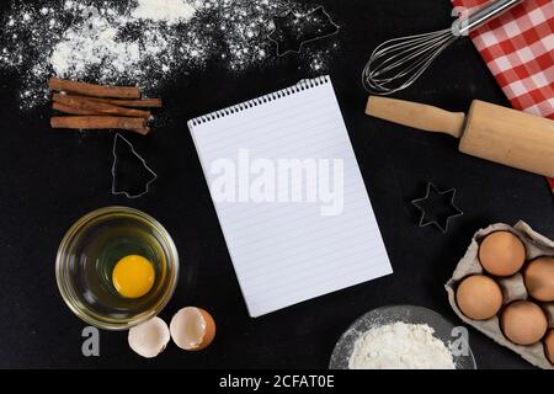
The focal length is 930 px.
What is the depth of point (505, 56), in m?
0.951
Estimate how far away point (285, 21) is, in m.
0.972
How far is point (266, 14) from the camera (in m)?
0.973
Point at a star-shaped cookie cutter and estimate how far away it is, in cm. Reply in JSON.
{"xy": [305, 41], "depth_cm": 96.9}
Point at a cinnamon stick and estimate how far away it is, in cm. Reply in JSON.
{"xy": [101, 123], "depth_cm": 95.3}
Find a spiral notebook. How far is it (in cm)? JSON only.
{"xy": [289, 197], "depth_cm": 96.2}
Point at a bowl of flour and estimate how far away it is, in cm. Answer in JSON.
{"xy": [403, 341], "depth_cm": 89.9}
